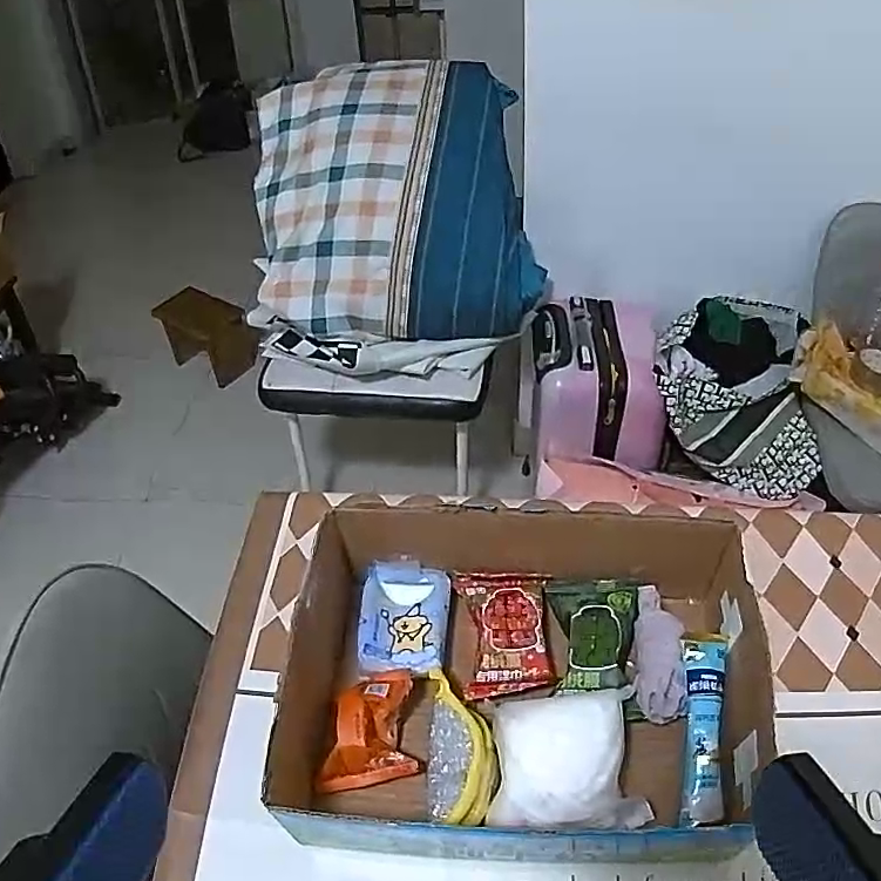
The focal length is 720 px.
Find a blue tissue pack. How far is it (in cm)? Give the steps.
Position in the image: (401, 621)
Edge pixels: (358, 615), (448, 624)
Apparent span = √((448 − 358)² + (624 − 615)²) = 90 px
True span ≈ 7.4 cm
Depth = focal length × true span ÷ apparent span = 720 × 7.4 ÷ 90 = 59.2 cm
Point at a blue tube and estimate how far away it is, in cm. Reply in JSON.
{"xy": [704, 730], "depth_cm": 50.6}
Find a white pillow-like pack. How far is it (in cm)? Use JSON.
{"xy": [557, 759], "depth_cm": 48.3}
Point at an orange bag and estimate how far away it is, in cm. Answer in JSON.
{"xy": [366, 747], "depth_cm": 50.5}
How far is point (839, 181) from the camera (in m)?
1.054
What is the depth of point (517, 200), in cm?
124.7
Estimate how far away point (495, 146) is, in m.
1.184
